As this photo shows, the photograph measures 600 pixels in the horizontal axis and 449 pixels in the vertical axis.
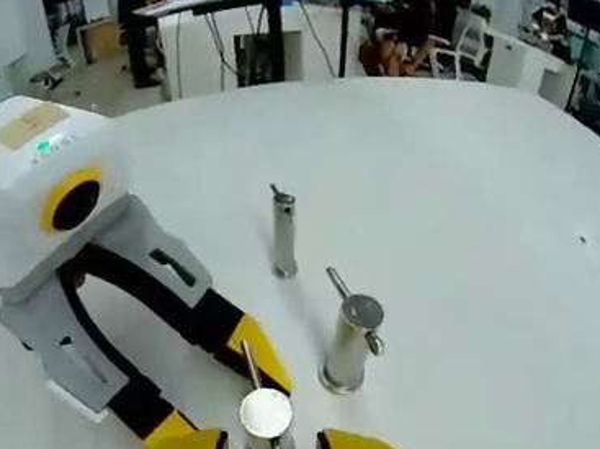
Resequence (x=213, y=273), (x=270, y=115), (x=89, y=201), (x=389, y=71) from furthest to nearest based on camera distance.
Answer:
(x=389, y=71) → (x=270, y=115) → (x=213, y=273) → (x=89, y=201)

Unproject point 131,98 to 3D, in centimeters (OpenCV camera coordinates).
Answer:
(-146.6, -120.4, 274.9)

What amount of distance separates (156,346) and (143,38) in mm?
3623

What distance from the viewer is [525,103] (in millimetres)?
680

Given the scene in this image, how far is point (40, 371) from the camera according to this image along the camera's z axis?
0.545ft

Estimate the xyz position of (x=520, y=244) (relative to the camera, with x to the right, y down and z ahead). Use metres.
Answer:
(0.211, 0.010, 0.283)

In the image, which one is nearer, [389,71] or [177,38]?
[177,38]

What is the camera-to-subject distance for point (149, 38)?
3.02 m

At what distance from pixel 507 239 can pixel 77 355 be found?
0.34 m

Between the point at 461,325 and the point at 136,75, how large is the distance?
3.65 m

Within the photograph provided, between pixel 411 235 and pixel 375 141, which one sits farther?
pixel 375 141

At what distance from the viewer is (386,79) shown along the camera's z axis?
630mm

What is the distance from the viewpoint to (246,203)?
0.996 feet

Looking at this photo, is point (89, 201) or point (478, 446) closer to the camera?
point (89, 201)

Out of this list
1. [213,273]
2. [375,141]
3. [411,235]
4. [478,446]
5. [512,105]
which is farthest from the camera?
[512,105]

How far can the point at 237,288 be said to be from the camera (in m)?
0.23

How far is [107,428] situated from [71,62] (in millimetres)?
4403

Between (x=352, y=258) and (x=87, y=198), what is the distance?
19.3 centimetres

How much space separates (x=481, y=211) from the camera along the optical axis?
12.41 inches

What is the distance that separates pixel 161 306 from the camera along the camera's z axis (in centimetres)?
15.4

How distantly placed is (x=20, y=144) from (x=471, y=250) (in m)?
0.30

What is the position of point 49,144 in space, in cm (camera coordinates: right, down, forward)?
(-7.2, -2.7, 8.1)

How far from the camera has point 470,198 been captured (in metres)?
0.33
